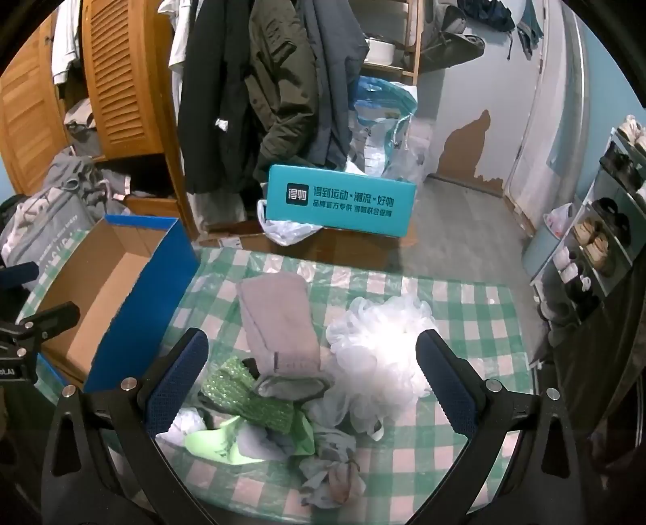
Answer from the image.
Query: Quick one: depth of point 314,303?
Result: Maybe 389 mm.
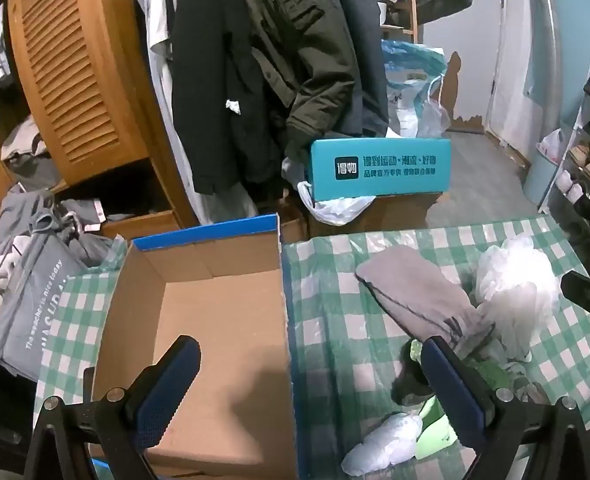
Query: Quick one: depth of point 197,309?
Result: Maybe 383 mm.
